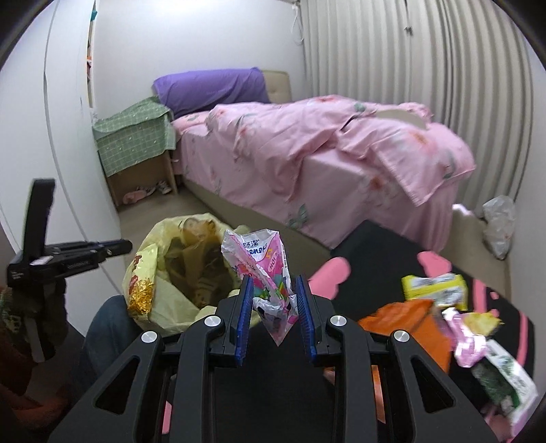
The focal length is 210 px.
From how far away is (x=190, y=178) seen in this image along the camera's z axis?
147.0 centimetres

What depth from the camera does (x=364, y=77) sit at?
170.0cm

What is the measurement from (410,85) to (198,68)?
6.794 ft

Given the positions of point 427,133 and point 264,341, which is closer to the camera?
point 264,341

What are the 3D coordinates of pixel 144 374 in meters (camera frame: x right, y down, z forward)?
(-0.039, 0.044, 0.043)

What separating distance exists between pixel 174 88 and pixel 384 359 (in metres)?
2.056

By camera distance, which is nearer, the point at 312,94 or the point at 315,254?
the point at 315,254

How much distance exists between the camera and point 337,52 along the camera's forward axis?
172.2 centimetres

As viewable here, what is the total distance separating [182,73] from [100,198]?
54.48 inches

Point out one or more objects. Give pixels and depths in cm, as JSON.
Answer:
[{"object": "pink-and-white tissue wrapper", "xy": [263, 265], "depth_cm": 12.5}, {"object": "orange packet", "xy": [406, 324], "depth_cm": 17.0}, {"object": "yellow packet", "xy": [433, 286], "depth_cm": 23.3}]

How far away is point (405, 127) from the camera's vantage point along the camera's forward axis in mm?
362

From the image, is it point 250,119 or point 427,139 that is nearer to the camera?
point 427,139

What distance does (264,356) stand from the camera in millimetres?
192

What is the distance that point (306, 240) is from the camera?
69.1 cm

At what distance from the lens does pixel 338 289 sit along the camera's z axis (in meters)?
0.261

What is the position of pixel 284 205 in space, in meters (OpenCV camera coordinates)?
(0.037, -0.081, 0.717)

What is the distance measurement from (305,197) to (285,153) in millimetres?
144

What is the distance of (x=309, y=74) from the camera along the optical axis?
7.163 feet
